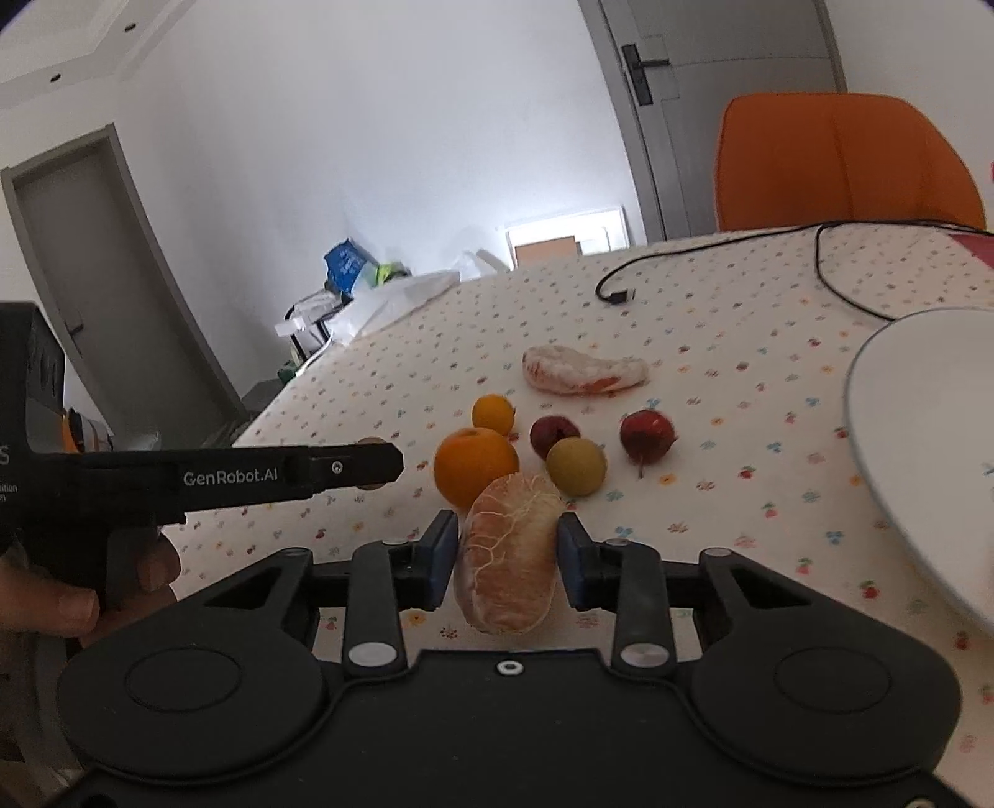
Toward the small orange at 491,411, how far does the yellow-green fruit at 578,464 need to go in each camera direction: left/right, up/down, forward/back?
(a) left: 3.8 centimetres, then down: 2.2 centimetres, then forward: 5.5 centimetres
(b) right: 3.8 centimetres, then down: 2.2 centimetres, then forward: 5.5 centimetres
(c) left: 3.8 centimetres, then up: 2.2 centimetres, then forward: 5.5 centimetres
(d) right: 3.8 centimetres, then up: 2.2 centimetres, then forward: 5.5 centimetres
(c)

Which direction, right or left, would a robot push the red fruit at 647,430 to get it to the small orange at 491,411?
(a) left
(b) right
(a)

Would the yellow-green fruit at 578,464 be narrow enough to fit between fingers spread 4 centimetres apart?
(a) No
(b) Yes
(b)

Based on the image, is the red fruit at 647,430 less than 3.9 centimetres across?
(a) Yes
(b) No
(a)

